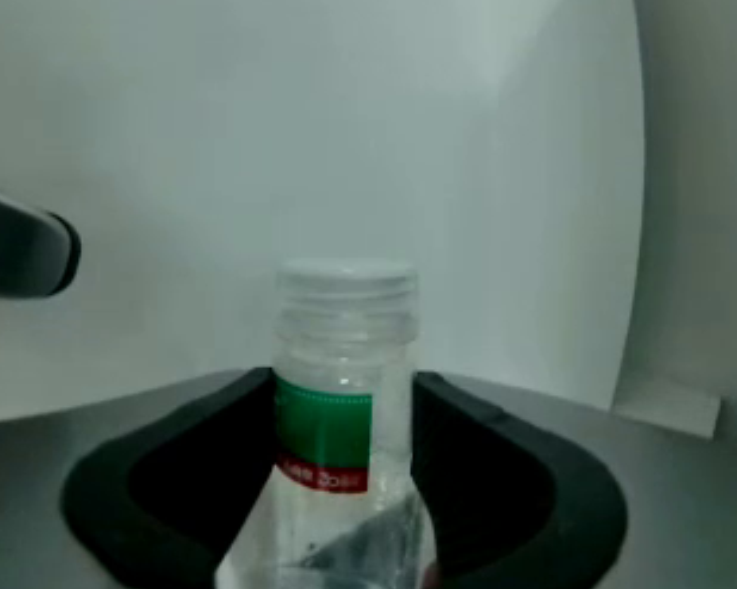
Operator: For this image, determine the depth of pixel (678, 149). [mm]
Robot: Approx. 265 mm.
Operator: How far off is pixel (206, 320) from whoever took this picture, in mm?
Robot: Approx. 222 mm.
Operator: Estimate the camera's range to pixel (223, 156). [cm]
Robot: Approx. 19.7 cm.
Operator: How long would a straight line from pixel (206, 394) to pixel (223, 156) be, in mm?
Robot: Approx. 163 mm.
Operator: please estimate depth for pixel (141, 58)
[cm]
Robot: Approx. 14.9 cm.
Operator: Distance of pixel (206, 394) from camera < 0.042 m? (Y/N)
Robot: N.
